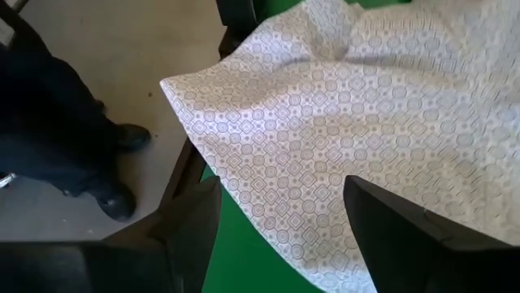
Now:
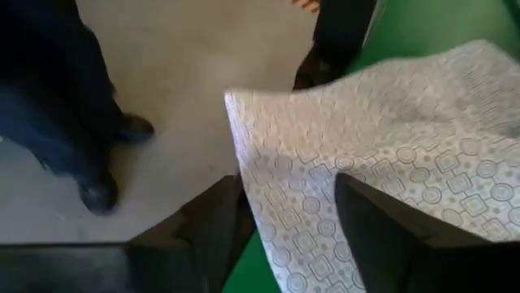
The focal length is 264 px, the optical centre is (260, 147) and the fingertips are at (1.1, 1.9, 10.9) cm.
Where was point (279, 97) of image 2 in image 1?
[200, 72]
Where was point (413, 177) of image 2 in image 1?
[291, 102]
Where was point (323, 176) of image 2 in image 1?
[236, 117]
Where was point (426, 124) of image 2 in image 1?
[295, 65]
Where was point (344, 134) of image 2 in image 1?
[248, 85]
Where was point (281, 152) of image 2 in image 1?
[206, 109]
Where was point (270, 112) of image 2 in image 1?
[194, 85]
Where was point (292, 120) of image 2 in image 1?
[211, 85]
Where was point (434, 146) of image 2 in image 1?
[297, 80]
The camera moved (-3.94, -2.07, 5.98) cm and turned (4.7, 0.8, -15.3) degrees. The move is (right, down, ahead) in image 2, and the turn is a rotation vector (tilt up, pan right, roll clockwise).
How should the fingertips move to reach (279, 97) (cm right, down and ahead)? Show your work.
Same point in image 1: (200, 72)
Lens distortion: small
Without the rotation = (200, 72) rotated by (-4.7, -0.8, 15.3) degrees = (216, 81)
Parallax in x = 216 - 279 = -63 px
Pixels from centre = 216 - 260 = -44 px
Depth = (focal length · move right - pixels from centre · move ahead) / parallax = (264 · (-3.94) - (-44) · 5.98) / (-63) = (-1040.16 - (-263.12)) / (-63) = -777.04 / (-63) = 12.3 cm
Right of the camera = (x - centre x) · depth / focal length = (279 - 260) · 12.3 / 264 = 0.9 cm
Down from the camera = (y - centre y) · depth / focal length = (97 - 147) · 12.3 / 264 = -2.3 cm
Offset = (right, down, depth) - fingertips = (0.9, -2.3, 12.3) - (1.1, 1.9, 10.9) = (-0.2, -4.2, 1.4) cm
Between the fingers? no
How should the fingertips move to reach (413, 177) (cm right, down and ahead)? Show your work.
Same point in image 1: (291, 102)
Lens distortion: small
Without the rotation = (291, 102) rotated by (-4.7, -0.8, 15.3) degrees = (295, 133)
Parallax in x = 295 - 413 = -118 px
Pixels from centre = 295 - 260 = 35 px
Depth = (focal length · move right - pixels from centre · move ahead) / parallax = (264 · (-3.94) - 35 · 5.98) / (-118) = (-1040.16 - 209.3) / (-118) = -1249.46 / (-118) = 10.6 cm
Right of the camera = (x - centre x) · depth / focal length = (413 - 260) · 10.6 / 264 = 6.1 cm
Down from the camera = (y - centre y) · depth / focal length = (177 - 147) · 10.6 / 264 = 1.2 cm
Offset = (right, down, depth) - fingertips = (6.1, 1.2, 10.6) - (1.1, 1.9, 10.9) = (5.0, -0.7, -0.3) cm
Between the fingers? no
